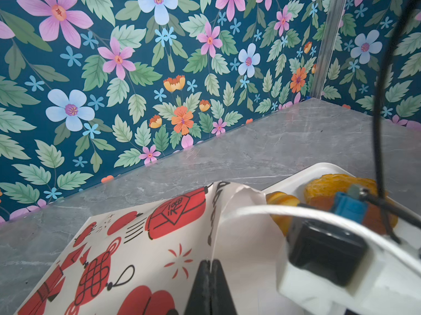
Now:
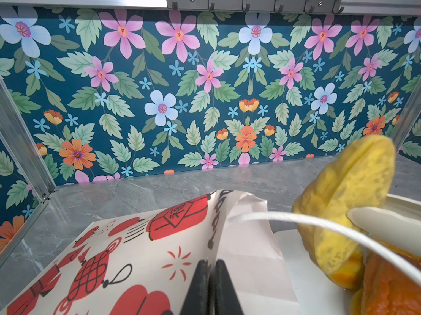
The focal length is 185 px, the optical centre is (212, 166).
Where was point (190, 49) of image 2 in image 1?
[82, 29]
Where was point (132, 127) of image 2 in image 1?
[38, 141]
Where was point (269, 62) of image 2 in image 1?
[183, 31]
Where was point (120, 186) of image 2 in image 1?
[48, 214]
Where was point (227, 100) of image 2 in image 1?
[149, 83]
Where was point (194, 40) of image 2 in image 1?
[83, 17]
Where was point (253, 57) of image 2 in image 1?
[163, 27]
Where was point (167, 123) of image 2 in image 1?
[84, 126]
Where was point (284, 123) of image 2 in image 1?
[217, 95]
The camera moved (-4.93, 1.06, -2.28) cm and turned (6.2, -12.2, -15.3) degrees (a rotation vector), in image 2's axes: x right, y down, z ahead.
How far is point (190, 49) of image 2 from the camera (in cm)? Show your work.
Match in image 1: (82, 29)
Lens distortion: small, but non-square pixels can throw off triangulation
Estimated depth ≈ 44.9 cm
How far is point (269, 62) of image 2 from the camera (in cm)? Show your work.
Match in image 1: (183, 31)
Lens distortion: small, but non-square pixels can throw off triangulation
Estimated depth ≈ 49.6 cm
